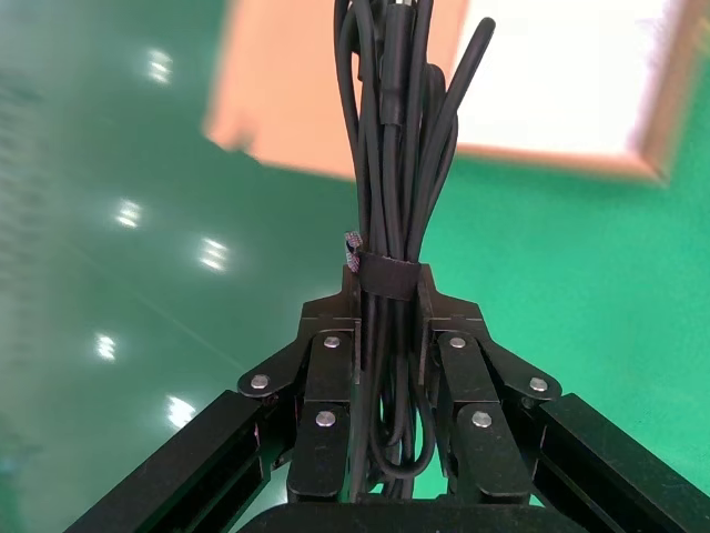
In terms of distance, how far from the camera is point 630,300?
1.041 ft

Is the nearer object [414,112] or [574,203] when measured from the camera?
[414,112]

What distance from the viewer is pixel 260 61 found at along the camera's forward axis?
0.438 metres

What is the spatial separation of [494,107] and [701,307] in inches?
7.62

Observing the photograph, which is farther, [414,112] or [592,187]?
[592,187]

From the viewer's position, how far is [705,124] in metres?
0.293

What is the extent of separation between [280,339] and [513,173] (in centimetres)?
27.2

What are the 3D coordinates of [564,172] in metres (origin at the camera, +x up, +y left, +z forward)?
(0.066, -0.148, 0.339)

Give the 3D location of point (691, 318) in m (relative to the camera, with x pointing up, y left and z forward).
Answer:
(-0.033, -0.213, 0.299)

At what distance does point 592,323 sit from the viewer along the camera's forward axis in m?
0.331

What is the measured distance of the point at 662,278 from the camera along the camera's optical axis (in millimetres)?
307

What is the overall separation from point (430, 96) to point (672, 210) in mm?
244

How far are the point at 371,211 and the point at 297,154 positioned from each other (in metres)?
0.292

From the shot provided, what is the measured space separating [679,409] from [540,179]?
0.177m

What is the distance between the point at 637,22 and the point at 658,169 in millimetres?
95

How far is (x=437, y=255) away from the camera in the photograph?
394 millimetres

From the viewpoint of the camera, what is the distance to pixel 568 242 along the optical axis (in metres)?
0.339

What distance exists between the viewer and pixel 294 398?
0.113 metres

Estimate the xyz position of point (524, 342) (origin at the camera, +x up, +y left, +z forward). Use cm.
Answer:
(-5.7, -12.6, 35.6)

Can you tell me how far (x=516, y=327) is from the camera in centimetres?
35.9

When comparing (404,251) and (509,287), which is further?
(509,287)
